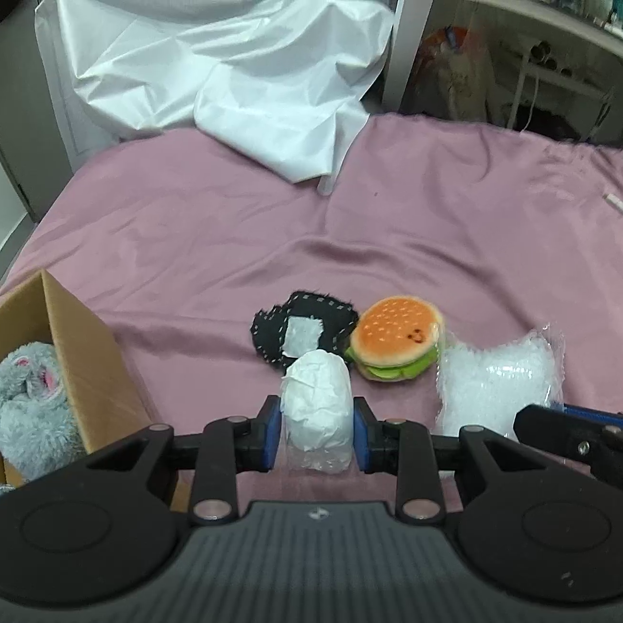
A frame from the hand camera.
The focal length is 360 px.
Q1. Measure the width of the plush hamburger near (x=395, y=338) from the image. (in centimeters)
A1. Just about 5.5 cm.

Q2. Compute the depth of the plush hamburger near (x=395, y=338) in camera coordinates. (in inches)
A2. Its depth is about 7.6 in.

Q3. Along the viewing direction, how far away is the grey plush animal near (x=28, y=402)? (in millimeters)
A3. Around 149 mm.

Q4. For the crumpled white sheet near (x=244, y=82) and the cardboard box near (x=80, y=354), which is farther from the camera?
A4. The crumpled white sheet is further.

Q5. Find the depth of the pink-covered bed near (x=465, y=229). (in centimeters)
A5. About 27.6 cm.

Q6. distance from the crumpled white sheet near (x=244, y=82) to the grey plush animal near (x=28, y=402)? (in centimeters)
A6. Estimated: 51.6 cm.

